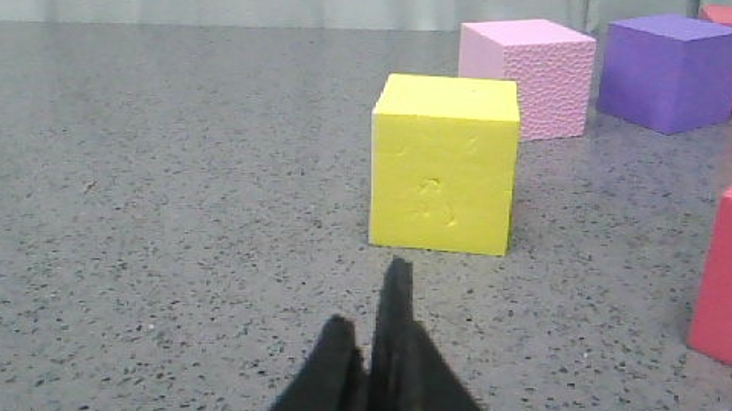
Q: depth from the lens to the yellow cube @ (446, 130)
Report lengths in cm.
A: about 30.3 centimeters
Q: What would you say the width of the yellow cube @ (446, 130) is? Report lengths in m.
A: about 0.058 meters
